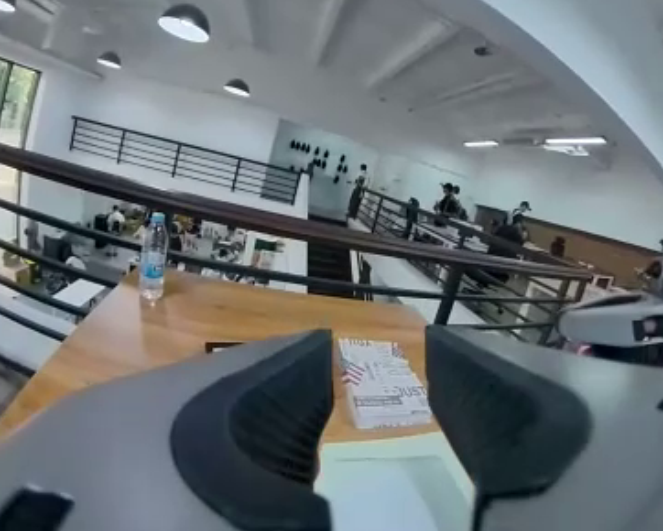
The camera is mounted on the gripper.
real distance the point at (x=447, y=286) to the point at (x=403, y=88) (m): 5.42
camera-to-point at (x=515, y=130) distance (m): 4.55
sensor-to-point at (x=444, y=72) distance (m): 3.77
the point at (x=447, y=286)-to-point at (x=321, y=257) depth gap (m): 3.82
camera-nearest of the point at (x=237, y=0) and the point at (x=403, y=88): point at (x=237, y=0)
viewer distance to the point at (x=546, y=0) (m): 0.73
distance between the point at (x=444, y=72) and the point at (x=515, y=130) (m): 2.22
